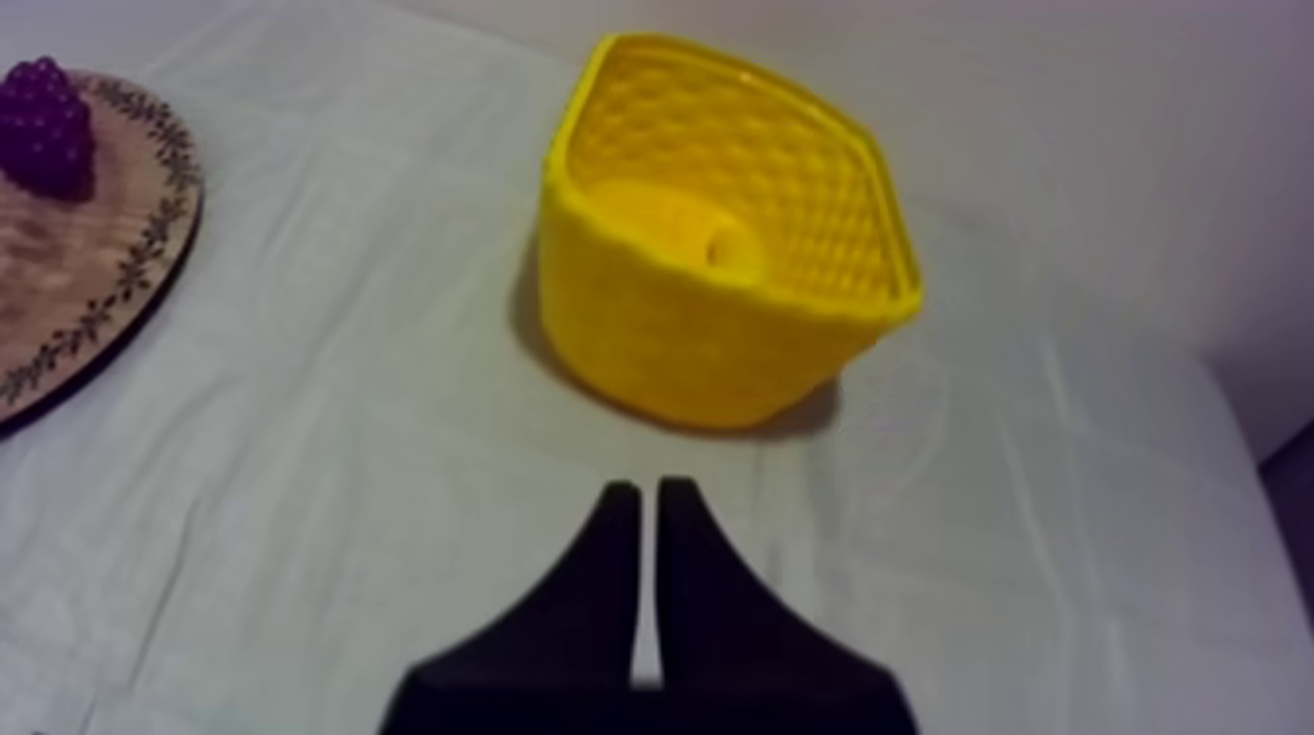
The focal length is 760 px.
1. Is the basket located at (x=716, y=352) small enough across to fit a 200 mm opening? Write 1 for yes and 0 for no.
1
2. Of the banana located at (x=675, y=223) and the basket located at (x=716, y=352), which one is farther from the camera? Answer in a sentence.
Comparing how far the basket located at (x=716, y=352) and the banana located at (x=675, y=223) are from the camera, the farther is the banana.
